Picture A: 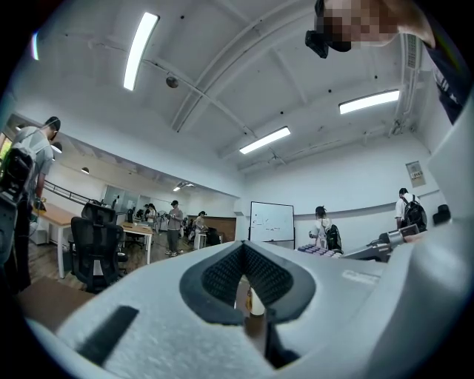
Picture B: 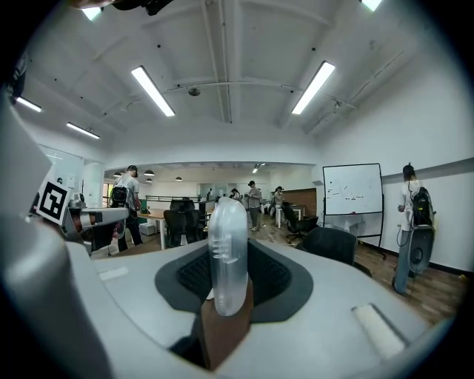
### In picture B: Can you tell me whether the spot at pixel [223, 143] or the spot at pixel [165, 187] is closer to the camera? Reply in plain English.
Measured from the camera, the closer of the spot at pixel [223, 143] and the spot at pixel [165, 187] is the spot at pixel [223, 143].

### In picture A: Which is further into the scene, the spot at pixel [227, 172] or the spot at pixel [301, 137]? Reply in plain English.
Ranking the spot at pixel [227, 172] and the spot at pixel [301, 137] by depth, the farther comes out as the spot at pixel [227, 172].

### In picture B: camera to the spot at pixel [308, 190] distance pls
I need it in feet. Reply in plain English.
Along the camera's viewing axis, the spot at pixel [308, 190] is 12.5 feet out.

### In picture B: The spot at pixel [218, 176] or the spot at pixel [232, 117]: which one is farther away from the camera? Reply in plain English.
Between the spot at pixel [232, 117] and the spot at pixel [218, 176], the one that lies farther from the camera is the spot at pixel [218, 176].

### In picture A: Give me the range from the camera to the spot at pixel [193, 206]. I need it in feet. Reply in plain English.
The camera sees the spot at pixel [193, 206] at a depth of 19.8 feet.

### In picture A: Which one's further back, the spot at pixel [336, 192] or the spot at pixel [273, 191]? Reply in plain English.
Between the spot at pixel [336, 192] and the spot at pixel [273, 191], the greater distance from the camera belongs to the spot at pixel [273, 191].

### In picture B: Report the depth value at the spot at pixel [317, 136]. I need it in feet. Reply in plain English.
The camera is separated from the spot at pixel [317, 136] by 9.6 feet.

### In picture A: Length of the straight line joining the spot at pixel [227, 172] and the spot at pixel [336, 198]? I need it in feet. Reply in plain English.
The vector from the spot at pixel [227, 172] to the spot at pixel [336, 198] has a length of 10.6 feet.

